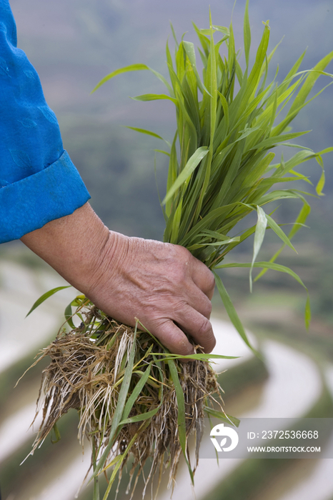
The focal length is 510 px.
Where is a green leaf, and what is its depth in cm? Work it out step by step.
Pixel: (118, 406)
Opposite edges: (94, 476), (136, 324)
Size in the image = √((136 - 94)² + (476 - 324)²) = 158 px
True size ≈ 12.7 cm
Distance = focal length · true size / size in the image = 510 · 12.7 / 158 = 41.0 cm
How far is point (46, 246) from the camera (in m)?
0.409
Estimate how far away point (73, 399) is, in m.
0.477
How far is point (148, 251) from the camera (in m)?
0.453
